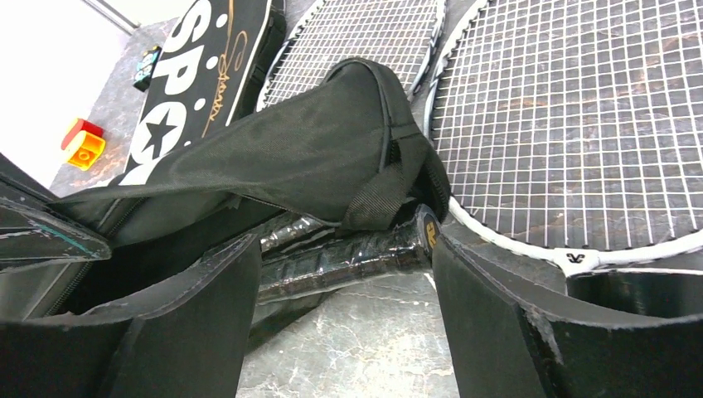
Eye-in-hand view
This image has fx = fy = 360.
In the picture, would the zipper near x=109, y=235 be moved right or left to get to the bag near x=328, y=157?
right
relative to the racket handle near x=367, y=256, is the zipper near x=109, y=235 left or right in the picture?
left
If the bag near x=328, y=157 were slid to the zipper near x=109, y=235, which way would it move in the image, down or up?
down
